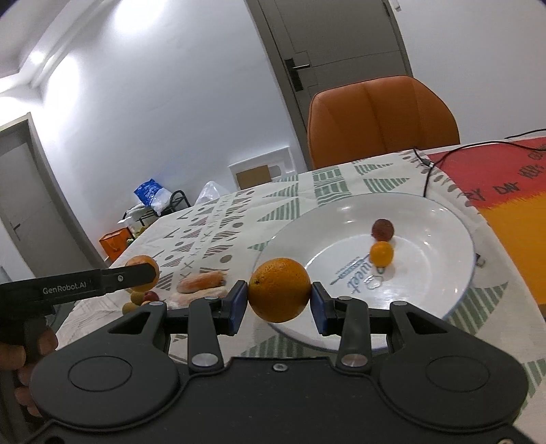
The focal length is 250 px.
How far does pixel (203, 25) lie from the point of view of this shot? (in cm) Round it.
127 centimeters.
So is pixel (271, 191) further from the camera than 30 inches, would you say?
No.
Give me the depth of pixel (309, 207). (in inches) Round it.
15 inches.
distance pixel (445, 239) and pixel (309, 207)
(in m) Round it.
0.22 meters.
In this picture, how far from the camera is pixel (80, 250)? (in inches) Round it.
85 inches.
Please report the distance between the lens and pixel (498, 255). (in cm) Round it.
17 centimeters.
